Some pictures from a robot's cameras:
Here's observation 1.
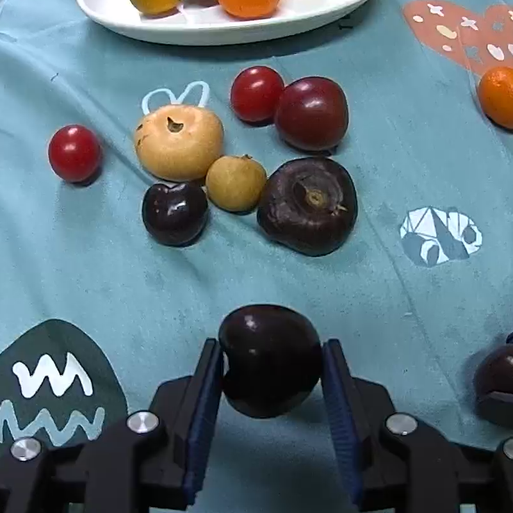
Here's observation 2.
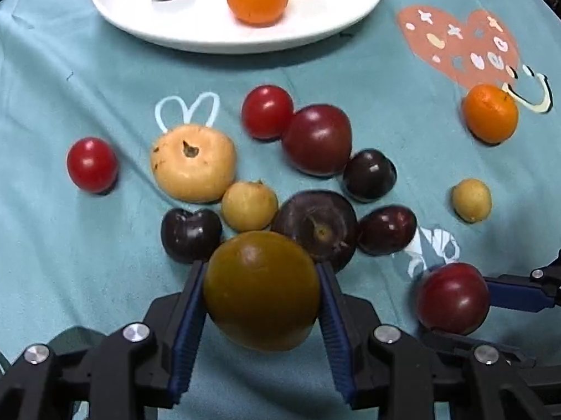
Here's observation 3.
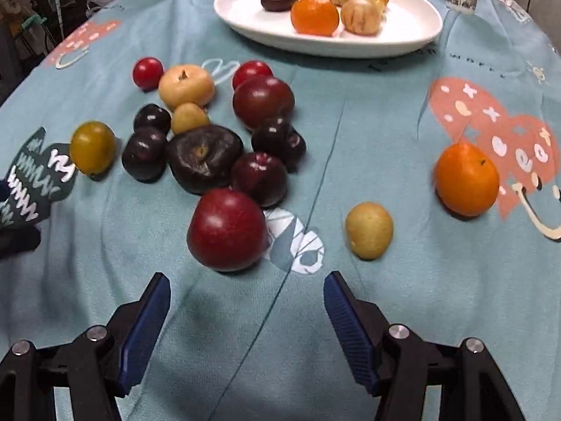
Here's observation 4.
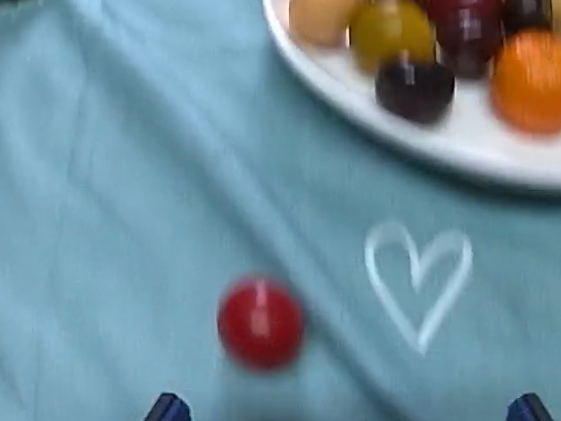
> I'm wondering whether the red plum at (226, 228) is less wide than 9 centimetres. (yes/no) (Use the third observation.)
Yes
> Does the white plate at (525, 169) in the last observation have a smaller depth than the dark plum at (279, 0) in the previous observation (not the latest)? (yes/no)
Yes
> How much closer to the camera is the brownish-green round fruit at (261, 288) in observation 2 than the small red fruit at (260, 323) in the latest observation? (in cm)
8.3 centimetres
